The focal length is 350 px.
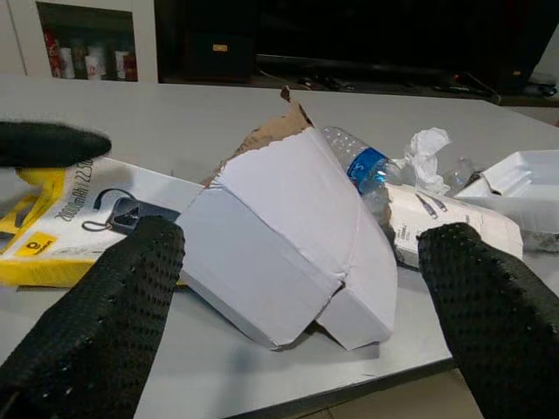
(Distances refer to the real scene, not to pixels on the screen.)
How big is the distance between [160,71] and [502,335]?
47.36 inches

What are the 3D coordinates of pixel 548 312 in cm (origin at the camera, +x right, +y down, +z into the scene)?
(4.6, 1.8, 6.0)

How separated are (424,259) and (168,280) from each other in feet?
0.23

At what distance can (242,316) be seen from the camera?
0.659ft

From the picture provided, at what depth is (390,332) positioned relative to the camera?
216 mm

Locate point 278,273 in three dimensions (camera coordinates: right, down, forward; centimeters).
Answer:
(0.0, 3.7, 19.4)

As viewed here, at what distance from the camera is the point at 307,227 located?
20.6 cm

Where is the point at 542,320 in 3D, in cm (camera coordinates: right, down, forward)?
(4.4, 1.9, 5.9)

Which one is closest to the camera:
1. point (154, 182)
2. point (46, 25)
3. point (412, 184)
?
point (154, 182)

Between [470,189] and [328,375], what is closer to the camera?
[328,375]

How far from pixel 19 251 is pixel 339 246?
0.674 feet

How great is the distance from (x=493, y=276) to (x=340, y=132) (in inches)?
14.41

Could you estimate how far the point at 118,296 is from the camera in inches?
2.51

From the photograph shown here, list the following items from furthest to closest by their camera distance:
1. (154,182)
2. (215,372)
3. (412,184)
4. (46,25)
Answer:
1. (46,25)
2. (412,184)
3. (154,182)
4. (215,372)

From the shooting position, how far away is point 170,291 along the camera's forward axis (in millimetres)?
90

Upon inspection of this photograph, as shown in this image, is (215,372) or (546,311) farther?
(215,372)

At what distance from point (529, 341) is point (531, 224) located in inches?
12.63

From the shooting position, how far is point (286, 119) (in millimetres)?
238

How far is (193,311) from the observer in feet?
0.75

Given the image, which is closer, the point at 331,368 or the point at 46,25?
the point at 331,368

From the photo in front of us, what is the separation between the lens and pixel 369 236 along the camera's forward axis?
254 millimetres

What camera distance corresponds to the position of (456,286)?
0.273 ft
